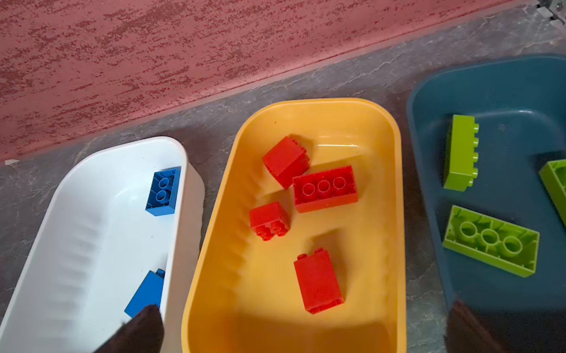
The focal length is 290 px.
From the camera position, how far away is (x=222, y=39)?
39.4 cm

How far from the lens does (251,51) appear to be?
41.6 cm

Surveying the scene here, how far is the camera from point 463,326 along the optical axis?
8.3 cm

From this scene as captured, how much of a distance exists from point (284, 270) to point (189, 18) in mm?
310

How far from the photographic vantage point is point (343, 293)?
26.5cm

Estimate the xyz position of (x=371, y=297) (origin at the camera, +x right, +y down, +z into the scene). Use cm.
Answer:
(7.9, 9.9, 25.6)

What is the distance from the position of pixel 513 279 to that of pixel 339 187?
162 millimetres

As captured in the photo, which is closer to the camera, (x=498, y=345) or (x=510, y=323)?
(x=498, y=345)

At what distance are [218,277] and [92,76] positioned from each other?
0.344 metres

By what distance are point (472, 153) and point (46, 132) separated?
0.625 meters

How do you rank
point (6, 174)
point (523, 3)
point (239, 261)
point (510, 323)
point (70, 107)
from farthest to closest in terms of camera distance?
point (6, 174) → point (70, 107) → point (523, 3) → point (239, 261) → point (510, 323)

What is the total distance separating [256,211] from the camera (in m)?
0.293

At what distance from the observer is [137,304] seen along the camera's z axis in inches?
11.19

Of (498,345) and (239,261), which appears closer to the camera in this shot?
(498,345)

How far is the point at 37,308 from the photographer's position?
0.304 m

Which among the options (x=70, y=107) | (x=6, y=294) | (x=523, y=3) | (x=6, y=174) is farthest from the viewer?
(x=6, y=174)

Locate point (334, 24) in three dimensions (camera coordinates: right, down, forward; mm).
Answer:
(73, -202, 392)

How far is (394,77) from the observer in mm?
362

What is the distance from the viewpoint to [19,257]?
1.327 ft

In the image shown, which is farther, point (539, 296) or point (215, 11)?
point (215, 11)

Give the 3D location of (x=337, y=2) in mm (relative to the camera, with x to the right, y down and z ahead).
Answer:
(73, -216, 366)

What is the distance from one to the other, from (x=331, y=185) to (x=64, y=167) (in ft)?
1.378

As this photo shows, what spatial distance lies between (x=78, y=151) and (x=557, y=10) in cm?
74.2
